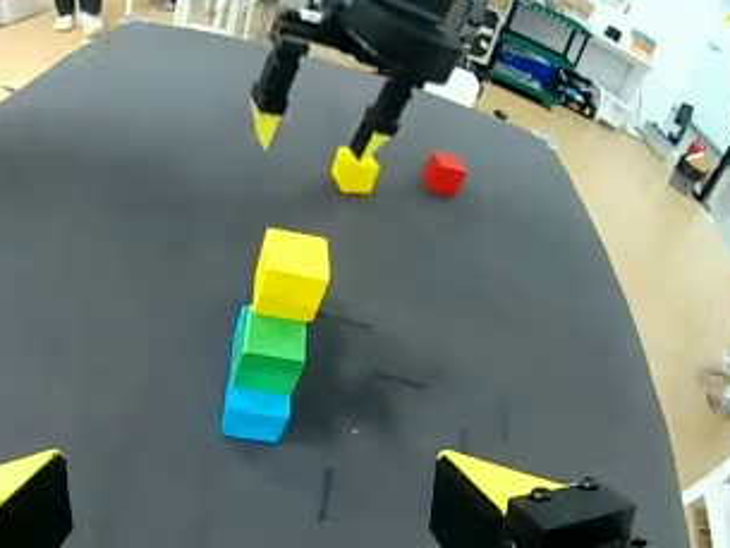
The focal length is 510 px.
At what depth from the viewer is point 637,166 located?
10.577 ft

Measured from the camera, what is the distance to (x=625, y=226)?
2.385 meters

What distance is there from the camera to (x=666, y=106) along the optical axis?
3647 millimetres

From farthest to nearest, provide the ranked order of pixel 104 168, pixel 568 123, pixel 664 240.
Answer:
pixel 568 123
pixel 664 240
pixel 104 168

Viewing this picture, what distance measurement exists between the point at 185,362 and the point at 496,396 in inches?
8.04

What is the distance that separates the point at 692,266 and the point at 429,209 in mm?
2627

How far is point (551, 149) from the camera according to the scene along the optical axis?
709 millimetres

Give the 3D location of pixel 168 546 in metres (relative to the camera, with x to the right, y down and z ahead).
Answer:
(-0.085, 0.126, 0.195)

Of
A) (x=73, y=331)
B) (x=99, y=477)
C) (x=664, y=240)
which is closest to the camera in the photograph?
(x=99, y=477)

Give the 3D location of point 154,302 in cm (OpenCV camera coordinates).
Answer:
(-13.0, 1.8, 29.5)

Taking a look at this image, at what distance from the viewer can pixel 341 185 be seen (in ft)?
1.482

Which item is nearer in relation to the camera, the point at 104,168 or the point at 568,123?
the point at 104,168

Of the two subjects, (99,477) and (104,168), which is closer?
(99,477)

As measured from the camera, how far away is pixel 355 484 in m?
0.253

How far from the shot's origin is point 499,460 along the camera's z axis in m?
0.294

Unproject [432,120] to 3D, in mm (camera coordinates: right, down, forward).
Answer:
(91, -197, 635)

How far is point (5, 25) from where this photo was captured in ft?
7.640

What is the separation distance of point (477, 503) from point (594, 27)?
14.184 feet

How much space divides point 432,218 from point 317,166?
11.7cm

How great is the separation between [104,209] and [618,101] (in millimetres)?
4125

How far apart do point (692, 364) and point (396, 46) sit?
2071mm

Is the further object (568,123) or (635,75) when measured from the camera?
(635,75)

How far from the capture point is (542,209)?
0.554 metres
